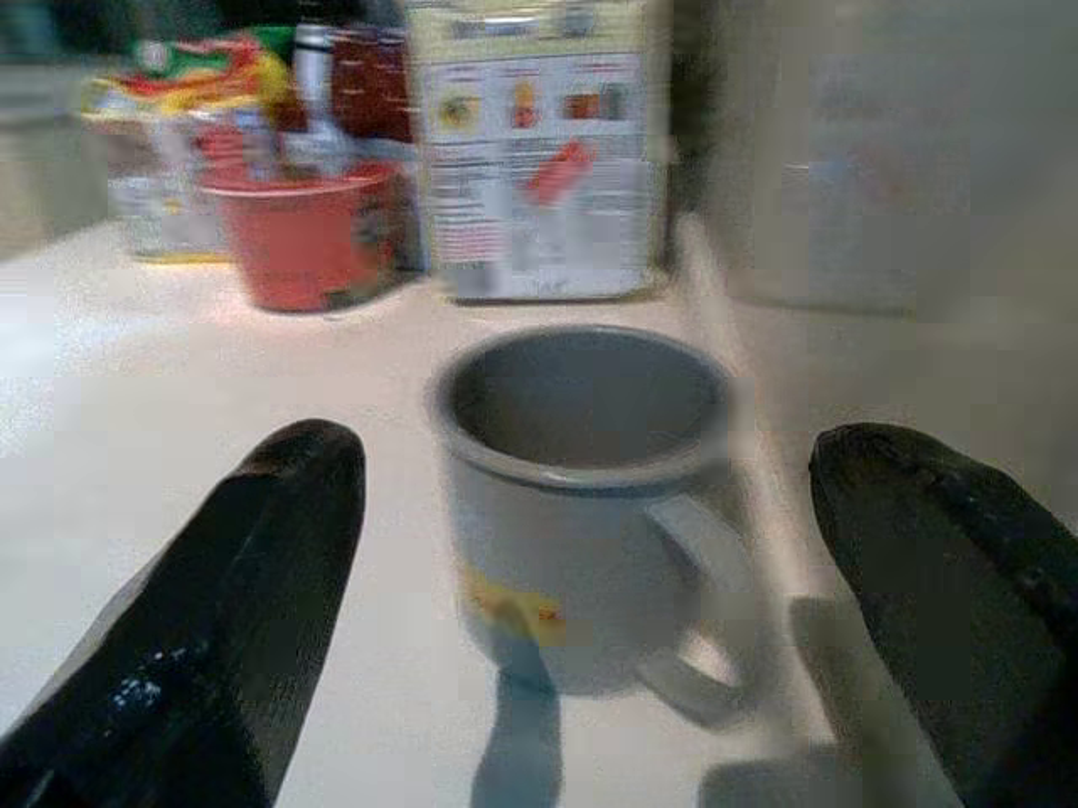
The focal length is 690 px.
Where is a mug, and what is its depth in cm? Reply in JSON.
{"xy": [612, 564], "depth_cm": 15.7}
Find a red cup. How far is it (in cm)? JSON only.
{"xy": [330, 253], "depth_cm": 41.7}
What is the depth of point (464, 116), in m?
0.380
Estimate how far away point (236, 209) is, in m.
0.400
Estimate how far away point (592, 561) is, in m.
0.156
